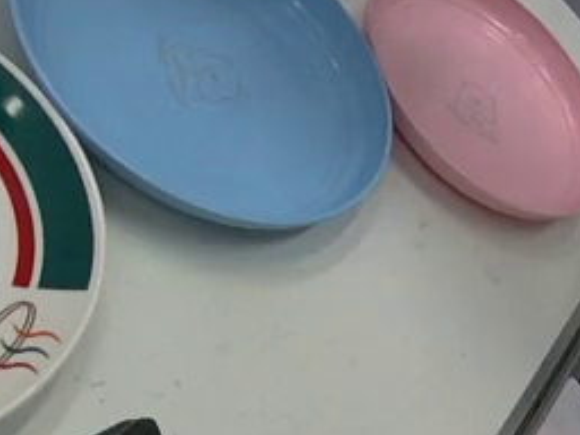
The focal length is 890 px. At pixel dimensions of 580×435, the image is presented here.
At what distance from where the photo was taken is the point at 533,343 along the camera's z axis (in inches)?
19.92

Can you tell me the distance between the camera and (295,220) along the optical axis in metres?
0.43

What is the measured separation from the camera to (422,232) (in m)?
0.51

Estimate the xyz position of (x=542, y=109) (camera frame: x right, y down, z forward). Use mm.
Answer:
(179, -76, 625)

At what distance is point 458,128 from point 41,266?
0.29 m

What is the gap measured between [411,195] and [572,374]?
0.14 m

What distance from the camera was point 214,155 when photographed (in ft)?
1.49

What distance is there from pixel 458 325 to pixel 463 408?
0.168 feet

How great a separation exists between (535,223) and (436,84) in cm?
10.9

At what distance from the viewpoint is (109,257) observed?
0.40 meters

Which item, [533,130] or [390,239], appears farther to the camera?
[533,130]

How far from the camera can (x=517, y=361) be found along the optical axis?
491mm

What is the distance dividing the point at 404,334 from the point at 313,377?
66 millimetres

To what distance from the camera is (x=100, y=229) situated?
376 millimetres

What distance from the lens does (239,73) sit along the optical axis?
19.43 inches

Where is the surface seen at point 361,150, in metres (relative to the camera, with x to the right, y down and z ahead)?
(0.040, -0.035, 0.489)

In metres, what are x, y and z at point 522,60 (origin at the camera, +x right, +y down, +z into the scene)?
(0.168, -0.113, 0.643)

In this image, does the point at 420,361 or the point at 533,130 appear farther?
the point at 533,130

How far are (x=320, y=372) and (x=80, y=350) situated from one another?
11.1cm

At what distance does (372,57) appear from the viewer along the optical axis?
20.39 inches
